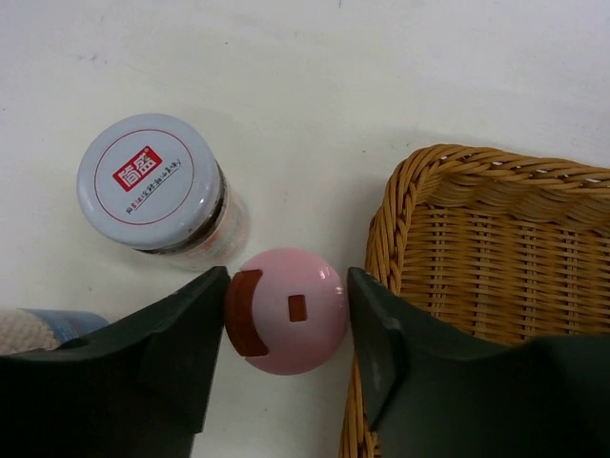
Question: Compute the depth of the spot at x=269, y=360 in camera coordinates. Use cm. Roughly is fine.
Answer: 13 centimetres.

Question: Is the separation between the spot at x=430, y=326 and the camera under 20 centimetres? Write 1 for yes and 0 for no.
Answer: 1

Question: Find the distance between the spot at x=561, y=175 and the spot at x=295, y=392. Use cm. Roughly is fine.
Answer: 19 centimetres.

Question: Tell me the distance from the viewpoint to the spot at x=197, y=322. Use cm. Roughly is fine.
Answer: 11 centimetres.

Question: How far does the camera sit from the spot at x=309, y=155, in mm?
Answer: 263 millimetres.

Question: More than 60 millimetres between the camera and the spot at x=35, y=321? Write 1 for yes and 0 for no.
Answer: 1

